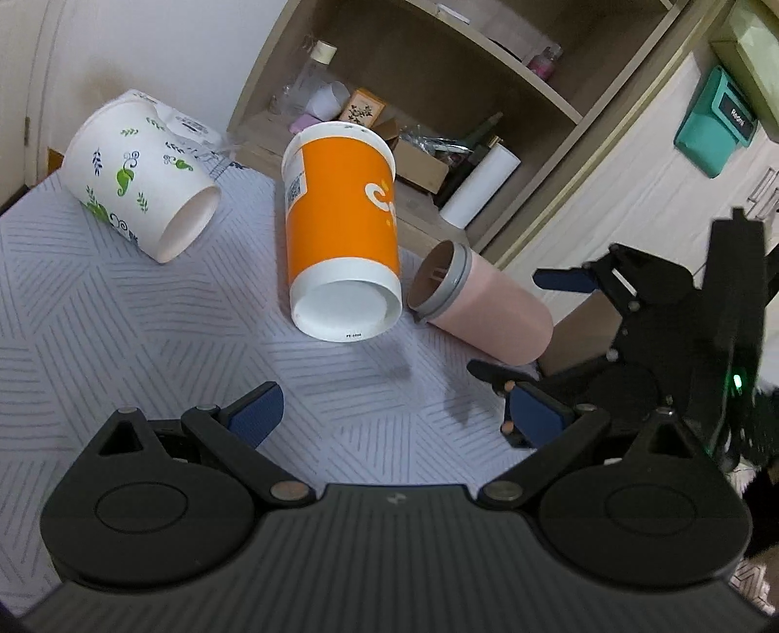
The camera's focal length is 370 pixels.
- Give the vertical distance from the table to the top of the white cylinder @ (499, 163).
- It reaches 79 mm.
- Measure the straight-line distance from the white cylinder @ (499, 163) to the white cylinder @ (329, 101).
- That's roughly 354 mm.
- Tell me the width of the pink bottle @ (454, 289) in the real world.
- Looks like 58 mm.
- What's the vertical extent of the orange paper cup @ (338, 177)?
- Its top is 77 mm up.
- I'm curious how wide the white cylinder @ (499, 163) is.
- That'd be about 57 mm.
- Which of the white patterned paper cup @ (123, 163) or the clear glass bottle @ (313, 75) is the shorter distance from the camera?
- the white patterned paper cup
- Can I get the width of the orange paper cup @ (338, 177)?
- 64 mm wide.
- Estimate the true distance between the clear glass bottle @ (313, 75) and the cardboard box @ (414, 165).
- About 260 mm apart.
